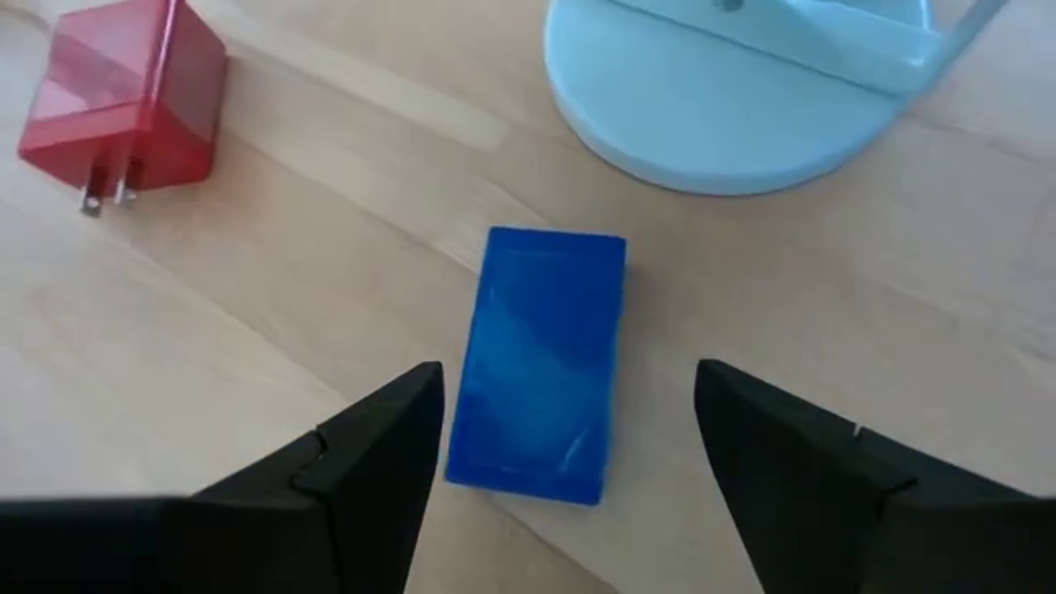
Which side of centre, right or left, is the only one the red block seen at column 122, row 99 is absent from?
Right.
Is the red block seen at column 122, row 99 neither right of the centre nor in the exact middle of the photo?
Yes.
